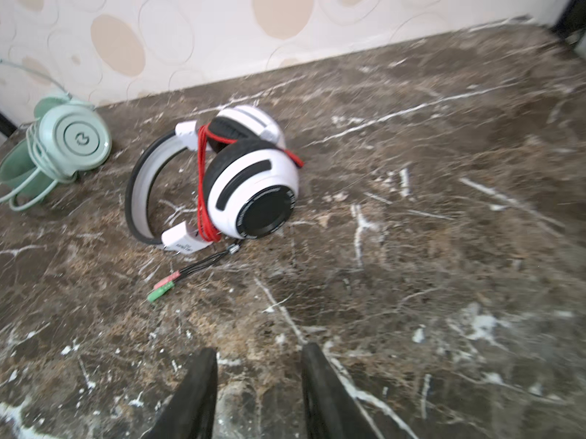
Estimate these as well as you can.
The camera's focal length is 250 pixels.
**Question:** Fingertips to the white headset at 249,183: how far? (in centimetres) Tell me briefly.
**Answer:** 14.3 cm, roughly.

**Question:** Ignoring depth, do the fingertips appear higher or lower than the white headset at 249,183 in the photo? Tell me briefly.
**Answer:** In the photo, the fingertips appear lower than the white headset at 249,183.

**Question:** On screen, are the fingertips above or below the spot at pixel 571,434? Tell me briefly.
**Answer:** In the image, the fingertips are above the spot at pixel 571,434.

